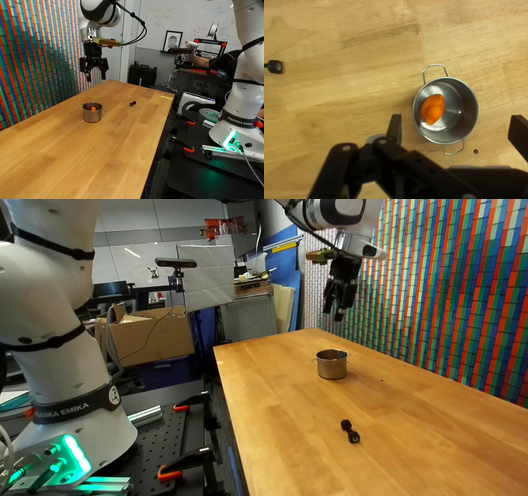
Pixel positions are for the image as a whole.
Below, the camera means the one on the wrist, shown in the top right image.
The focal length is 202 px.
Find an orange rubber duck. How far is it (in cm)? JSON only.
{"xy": [432, 109], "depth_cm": 29.8}
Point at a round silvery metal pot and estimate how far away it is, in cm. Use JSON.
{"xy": [465, 114], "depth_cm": 33.1}
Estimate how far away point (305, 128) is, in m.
0.335
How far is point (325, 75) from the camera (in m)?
0.330
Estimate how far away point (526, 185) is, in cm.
7.6
